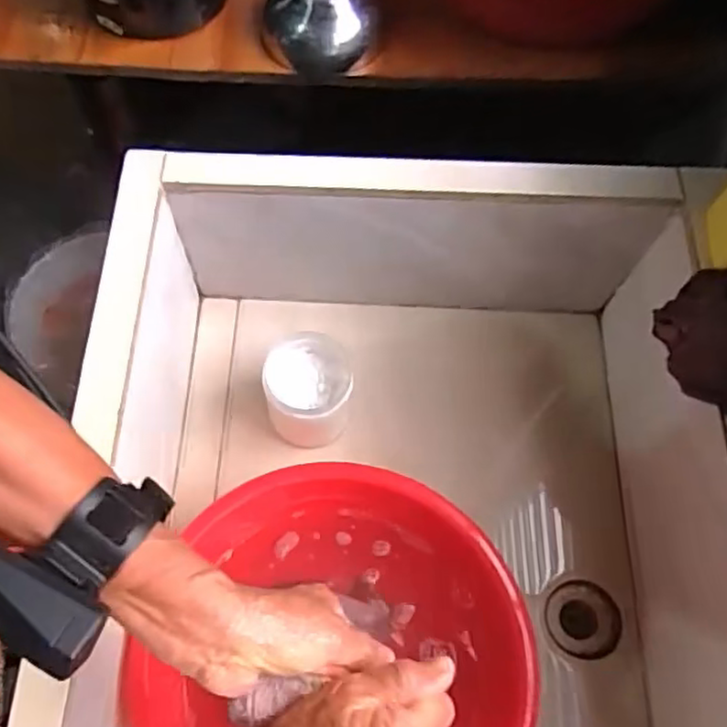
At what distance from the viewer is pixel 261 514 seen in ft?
1.887

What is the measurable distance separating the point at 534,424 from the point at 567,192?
0.242 m

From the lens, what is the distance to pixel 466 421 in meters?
0.720

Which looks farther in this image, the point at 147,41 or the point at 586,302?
the point at 586,302

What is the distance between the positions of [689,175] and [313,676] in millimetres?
525

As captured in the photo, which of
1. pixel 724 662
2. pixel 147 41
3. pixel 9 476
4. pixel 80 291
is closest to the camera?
pixel 9 476

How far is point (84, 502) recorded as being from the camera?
320mm

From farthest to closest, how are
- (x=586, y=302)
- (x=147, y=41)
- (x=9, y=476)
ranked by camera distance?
1. (x=586, y=302)
2. (x=147, y=41)
3. (x=9, y=476)

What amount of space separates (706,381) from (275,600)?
370 mm

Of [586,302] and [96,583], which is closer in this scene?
[96,583]

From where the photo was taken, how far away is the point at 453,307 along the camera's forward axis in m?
0.752

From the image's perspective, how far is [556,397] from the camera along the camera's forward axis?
28.59 inches

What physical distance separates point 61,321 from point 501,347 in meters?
0.783

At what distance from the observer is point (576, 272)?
690 mm

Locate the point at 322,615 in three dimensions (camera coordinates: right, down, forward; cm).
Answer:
(-2.2, 13.4, 35.2)

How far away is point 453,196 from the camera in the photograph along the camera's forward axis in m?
0.599

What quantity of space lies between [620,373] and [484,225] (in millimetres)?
223

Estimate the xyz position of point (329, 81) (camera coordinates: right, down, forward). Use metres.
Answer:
(-0.035, -0.280, 0.682)

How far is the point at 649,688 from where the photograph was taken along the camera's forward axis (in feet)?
1.952

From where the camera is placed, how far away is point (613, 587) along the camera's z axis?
641mm

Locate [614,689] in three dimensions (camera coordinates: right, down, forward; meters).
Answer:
(0.223, 0.292, 0.610)

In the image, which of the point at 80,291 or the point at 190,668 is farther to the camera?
the point at 80,291

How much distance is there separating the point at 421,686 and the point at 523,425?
16.43 inches
